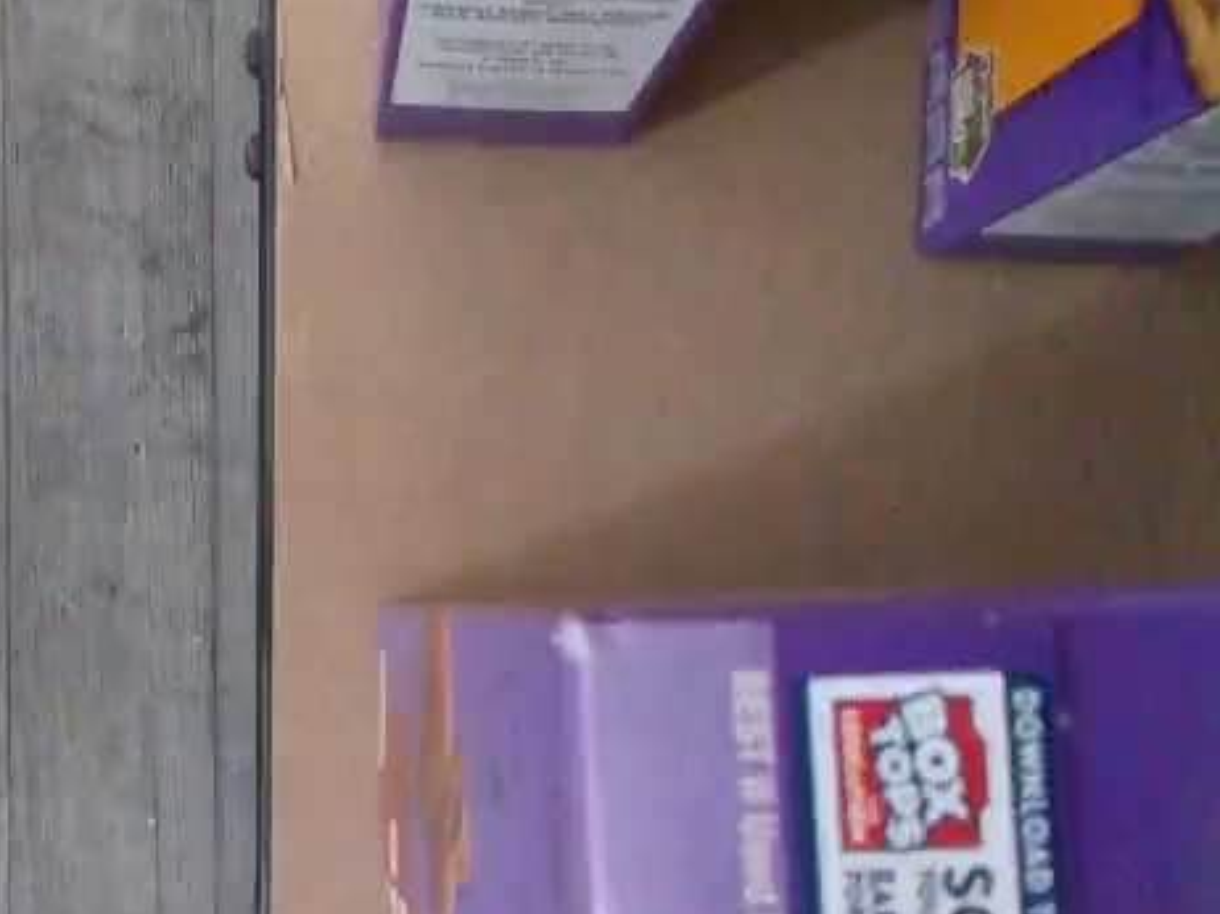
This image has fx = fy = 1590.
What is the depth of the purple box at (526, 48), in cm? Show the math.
Real span: about 4.6 cm
Edge pixels: (384, 48), (682, 48)
Span in the image = 682 - 384 = 298 px
Distance = focal length * real span / span in the image = 1590 * 4.6 / 298 = 24.5 cm
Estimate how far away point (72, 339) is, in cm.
36.5
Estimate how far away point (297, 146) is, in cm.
30.0
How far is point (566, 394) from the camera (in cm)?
30.3
